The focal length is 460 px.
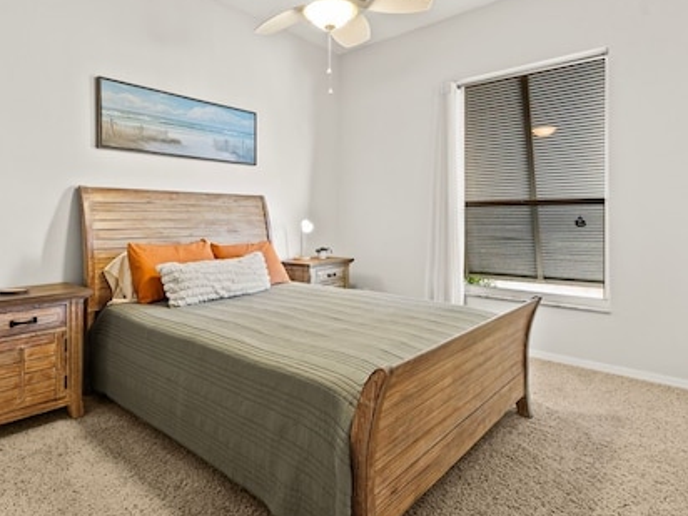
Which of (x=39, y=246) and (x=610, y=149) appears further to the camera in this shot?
(x=610, y=149)

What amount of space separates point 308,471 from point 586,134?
345 cm

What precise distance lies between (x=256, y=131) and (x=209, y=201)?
0.89 meters

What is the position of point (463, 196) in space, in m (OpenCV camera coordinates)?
(1.10, -0.59, 4.36)

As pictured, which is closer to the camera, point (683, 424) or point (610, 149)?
point (683, 424)

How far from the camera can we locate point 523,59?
3.83 meters

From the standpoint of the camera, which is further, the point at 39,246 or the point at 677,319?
the point at 677,319

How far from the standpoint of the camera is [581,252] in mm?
3904

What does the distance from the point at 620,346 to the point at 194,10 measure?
419 cm

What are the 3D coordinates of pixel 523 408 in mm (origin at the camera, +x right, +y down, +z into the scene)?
(1020, 854, 2816)

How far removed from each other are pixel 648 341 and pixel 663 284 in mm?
416

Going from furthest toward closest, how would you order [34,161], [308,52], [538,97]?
[308,52], [538,97], [34,161]

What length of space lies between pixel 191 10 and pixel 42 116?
152 centimetres

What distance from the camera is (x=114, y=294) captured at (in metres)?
2.97

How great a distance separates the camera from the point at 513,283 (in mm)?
4324

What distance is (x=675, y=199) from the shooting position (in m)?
3.28

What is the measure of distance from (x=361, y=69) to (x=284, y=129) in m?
1.16

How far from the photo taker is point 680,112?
3206 mm

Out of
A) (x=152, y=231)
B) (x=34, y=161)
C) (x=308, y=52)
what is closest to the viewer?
(x=34, y=161)

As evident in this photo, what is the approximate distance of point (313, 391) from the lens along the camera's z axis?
1.62m

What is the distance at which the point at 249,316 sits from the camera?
98.7 inches

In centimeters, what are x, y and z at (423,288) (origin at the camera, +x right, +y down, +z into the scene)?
(75, 27, 455)

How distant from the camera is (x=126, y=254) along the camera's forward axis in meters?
2.99
